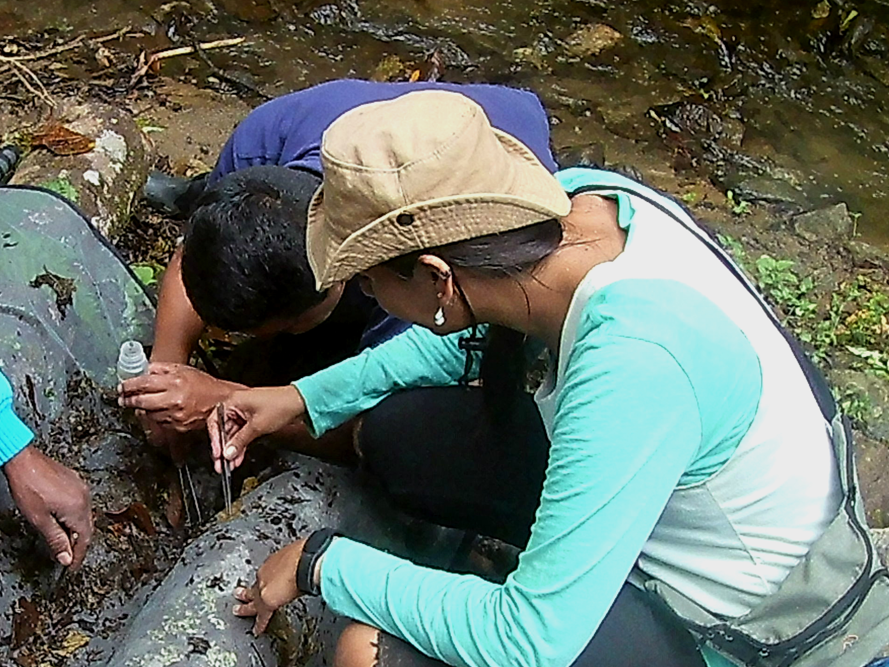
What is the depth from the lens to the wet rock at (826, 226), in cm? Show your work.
Edges: (791, 224), (854, 224)
Real span across the view ≈ 24.6 cm
Span in the image = 854 - 791 = 63 px
Focal length ≈ 1370 px
Depth = focal length · real span / span in the image = 1370 · 24.6 / 63 = 535.0 cm
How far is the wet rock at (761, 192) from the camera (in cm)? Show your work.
Edges: (714, 177), (807, 196)
Real span across the view ≈ 38.5 cm
Span in the image = √((807 - 714)² + (196 - 177)²) = 95 px
Depth = focal length · real span / span in the image = 1370 · 38.5 / 95 = 555.2 cm
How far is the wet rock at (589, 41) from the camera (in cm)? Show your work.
Edges: (567, 53), (618, 31)
Real span across the view ≈ 25.3 cm
Span in the image = √((618 - 567)² + (53 - 31)²) = 56 px
Depth = focal length · real span / span in the image = 1370 · 25.3 / 56 = 618.9 cm
